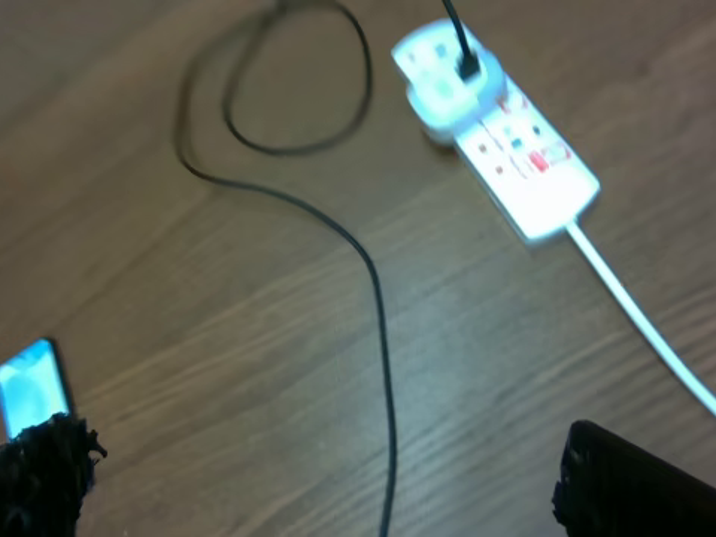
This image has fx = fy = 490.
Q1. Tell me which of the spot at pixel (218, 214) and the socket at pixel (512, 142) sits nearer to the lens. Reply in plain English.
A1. Between the spot at pixel (218, 214) and the socket at pixel (512, 142), the lens is nearest to the socket at pixel (512, 142).

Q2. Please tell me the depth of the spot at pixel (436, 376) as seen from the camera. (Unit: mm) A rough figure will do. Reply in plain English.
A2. The z-distance from the camera to the spot at pixel (436, 376) is 371 millimeters.

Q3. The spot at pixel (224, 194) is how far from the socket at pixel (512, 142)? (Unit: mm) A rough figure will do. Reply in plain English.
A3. The 3D distance between the socket at pixel (512, 142) and the spot at pixel (224, 194) comes to 263 millimeters.

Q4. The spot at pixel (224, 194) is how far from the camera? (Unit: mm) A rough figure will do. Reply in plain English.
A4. The picture puts the spot at pixel (224, 194) at a depth of 462 millimeters.

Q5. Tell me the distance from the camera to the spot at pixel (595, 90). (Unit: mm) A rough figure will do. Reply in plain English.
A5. Seen from the camera, the spot at pixel (595, 90) lies at a depth of 393 millimeters.

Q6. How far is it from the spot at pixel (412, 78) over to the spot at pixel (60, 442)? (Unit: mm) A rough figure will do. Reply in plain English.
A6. The straight-line distance between the spot at pixel (412, 78) and the spot at pixel (60, 442) is 390 millimeters.

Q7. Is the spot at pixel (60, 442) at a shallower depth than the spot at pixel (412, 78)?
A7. Yes

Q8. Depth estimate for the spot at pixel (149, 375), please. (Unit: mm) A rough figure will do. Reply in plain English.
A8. In this image, the depth of the spot at pixel (149, 375) is roughly 435 millimeters.

